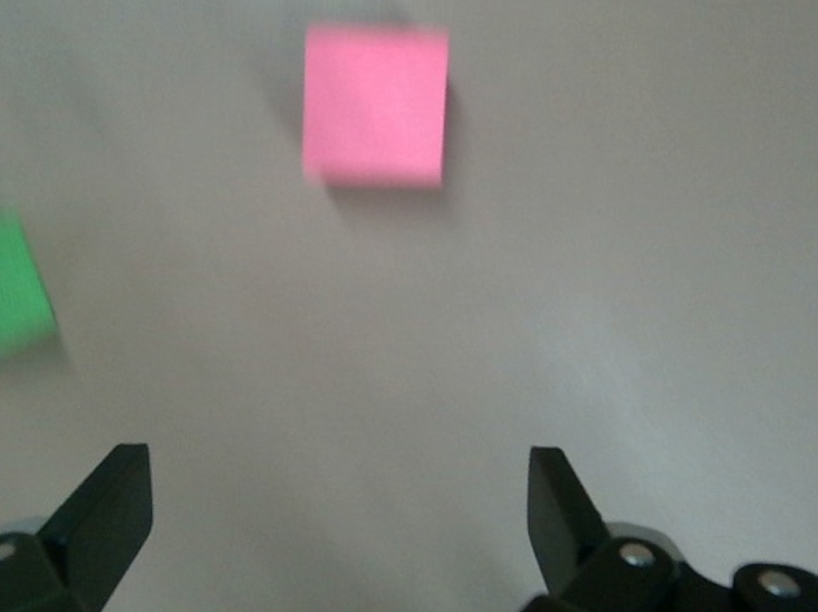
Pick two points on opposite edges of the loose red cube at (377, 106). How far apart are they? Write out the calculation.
Physical size ≈ 6.1 cm
Edge pixels: (303, 104), (447, 109)
Size in pixels = √((447 - 303)² + (109 - 104)²) = 144 px
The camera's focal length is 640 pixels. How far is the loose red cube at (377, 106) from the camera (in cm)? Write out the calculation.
Depth = focal length · physical size / size in pixels = 640 · 6.1 / 144 = 27.1 cm
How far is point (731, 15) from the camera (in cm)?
32.0
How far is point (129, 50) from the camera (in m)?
0.328
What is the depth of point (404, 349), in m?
0.348
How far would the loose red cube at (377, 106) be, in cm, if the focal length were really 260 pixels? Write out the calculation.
Depth = focal length · physical size / size in pixels = 260 · 6.1 / 144 = 11.0 cm
